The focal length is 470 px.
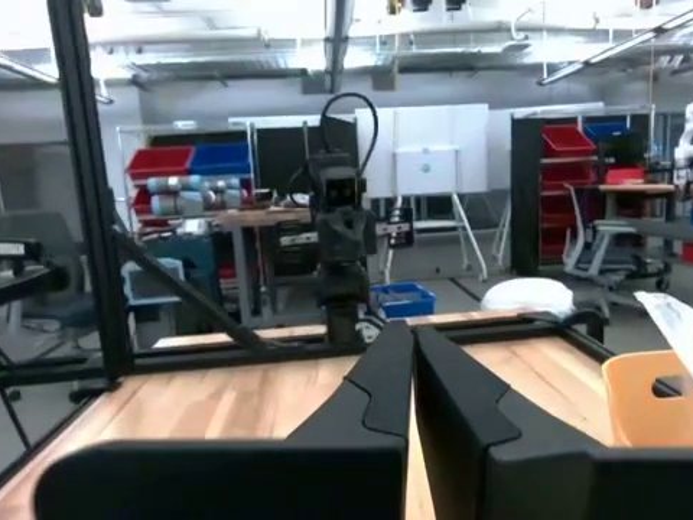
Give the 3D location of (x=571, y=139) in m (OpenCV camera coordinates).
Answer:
(2.072, -1.110, 4.162)

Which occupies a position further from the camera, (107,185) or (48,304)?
(48,304)

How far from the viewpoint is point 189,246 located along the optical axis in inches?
94.47

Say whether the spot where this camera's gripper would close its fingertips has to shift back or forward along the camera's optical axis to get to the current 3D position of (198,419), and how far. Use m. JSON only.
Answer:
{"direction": "forward", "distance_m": 0.478}

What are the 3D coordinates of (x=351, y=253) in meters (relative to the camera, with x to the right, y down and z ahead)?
(0.008, -0.008, 0.589)

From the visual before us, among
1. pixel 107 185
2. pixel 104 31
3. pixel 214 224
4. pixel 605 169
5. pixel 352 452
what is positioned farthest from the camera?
pixel 104 31

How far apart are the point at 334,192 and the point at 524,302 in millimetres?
1489

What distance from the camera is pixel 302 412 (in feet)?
1.91

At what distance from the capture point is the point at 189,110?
190.00 inches

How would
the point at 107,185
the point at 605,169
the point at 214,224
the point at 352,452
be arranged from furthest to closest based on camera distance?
the point at 605,169 → the point at 214,224 → the point at 107,185 → the point at 352,452

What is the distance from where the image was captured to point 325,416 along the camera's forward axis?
64mm

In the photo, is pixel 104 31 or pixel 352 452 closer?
pixel 352 452

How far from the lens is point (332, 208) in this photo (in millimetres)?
626

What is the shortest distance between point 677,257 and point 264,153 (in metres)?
3.26

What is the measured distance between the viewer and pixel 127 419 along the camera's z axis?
59.7 cm

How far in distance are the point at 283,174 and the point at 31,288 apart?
3.06 m

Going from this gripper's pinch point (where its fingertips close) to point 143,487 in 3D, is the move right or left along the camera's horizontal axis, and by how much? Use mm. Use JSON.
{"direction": "left", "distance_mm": 32}

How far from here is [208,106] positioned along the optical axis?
15.850 ft

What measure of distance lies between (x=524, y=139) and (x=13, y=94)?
4572 mm

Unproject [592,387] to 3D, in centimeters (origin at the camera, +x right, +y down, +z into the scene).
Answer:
(31.8, 16.5, 58.0)

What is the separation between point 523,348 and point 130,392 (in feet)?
1.95

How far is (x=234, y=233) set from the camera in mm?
2531

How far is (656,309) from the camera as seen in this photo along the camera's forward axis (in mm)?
317

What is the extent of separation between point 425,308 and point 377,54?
3542mm

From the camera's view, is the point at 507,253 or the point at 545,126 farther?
the point at 507,253

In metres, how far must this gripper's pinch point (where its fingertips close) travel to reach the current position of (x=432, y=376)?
0.03

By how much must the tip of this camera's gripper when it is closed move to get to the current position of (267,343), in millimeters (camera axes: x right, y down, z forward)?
(-141, 115, 649)
